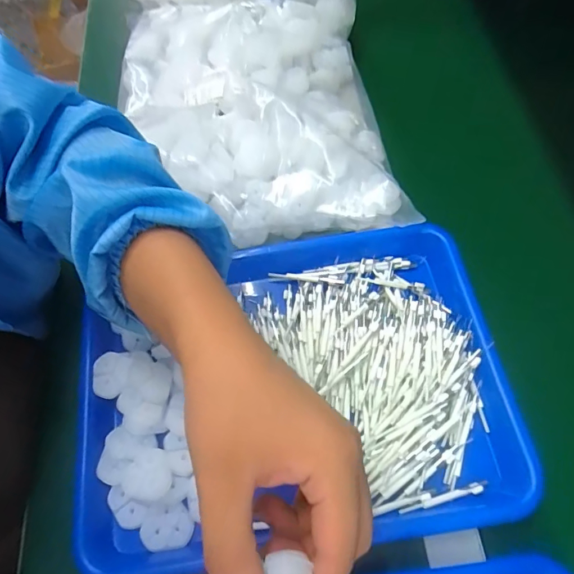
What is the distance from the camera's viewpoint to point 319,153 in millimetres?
413

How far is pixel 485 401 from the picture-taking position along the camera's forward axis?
351mm

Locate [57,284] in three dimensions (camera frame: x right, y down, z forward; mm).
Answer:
(-200, -1, 384)

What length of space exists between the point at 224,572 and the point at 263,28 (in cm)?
51.4

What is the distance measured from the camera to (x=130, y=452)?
0.33 meters

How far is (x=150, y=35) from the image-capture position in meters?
0.53

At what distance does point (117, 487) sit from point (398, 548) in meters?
0.22

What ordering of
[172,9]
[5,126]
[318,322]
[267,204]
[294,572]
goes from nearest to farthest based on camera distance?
1. [294,572]
2. [5,126]
3. [318,322]
4. [267,204]
5. [172,9]

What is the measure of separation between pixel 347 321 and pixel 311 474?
0.601ft

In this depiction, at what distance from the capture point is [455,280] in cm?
40.0

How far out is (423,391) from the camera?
0.33 metres

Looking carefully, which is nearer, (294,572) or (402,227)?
(294,572)

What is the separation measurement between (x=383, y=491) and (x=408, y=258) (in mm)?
206

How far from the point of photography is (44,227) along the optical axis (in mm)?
293

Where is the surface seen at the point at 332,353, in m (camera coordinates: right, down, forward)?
(0.037, 0.055, 0.359)

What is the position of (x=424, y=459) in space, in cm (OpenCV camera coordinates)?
(10.1, 12.6, 31.6)

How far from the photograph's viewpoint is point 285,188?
1.371 ft

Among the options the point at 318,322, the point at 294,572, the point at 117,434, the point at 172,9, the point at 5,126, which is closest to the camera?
the point at 294,572

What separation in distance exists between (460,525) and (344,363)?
0.446 ft

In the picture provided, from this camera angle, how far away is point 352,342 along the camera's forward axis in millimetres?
358

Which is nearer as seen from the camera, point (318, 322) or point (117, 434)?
point (117, 434)

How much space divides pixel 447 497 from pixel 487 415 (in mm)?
75
